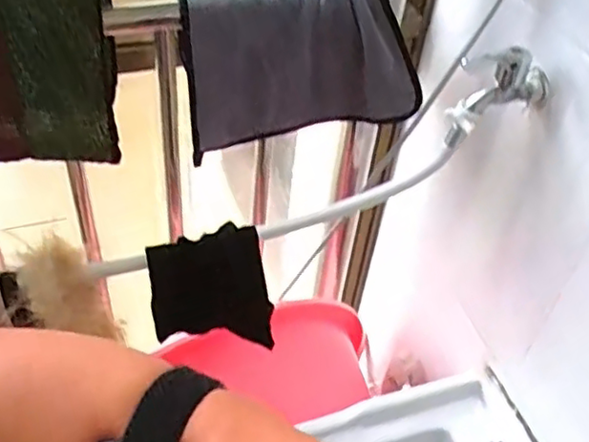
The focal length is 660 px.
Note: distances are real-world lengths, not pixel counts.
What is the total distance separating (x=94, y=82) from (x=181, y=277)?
0.22 meters

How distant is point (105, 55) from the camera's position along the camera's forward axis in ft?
2.11

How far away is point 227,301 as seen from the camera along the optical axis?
74.0 cm

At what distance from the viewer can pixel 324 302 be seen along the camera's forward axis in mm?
1022

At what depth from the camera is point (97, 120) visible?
0.64m

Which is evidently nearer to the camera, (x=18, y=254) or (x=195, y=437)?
(x=195, y=437)

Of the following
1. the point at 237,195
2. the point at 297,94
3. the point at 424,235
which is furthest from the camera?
the point at 237,195

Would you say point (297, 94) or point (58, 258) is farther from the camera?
point (297, 94)

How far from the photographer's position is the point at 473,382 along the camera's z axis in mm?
827

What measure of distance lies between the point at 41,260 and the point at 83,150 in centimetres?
11.7

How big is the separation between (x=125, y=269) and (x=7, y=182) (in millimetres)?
157

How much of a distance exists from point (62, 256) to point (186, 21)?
0.875 ft

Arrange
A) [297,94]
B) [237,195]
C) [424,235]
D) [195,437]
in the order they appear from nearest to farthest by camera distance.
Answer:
[195,437], [297,94], [424,235], [237,195]

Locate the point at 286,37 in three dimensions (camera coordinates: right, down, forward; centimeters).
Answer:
(-0.8, -20.1, 72.4)

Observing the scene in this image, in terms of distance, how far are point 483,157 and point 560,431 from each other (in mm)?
391

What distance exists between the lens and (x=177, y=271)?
0.70 metres

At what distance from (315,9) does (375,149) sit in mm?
219

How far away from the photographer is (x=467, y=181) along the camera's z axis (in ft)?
3.34

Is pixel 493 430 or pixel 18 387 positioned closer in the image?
pixel 18 387

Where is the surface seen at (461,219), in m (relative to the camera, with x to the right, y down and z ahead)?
(0.257, -0.003, 1.015)

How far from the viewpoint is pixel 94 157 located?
66.7cm

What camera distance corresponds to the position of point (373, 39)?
0.74 meters

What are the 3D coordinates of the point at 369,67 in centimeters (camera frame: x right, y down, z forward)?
(8.5, -17.3, 74.3)
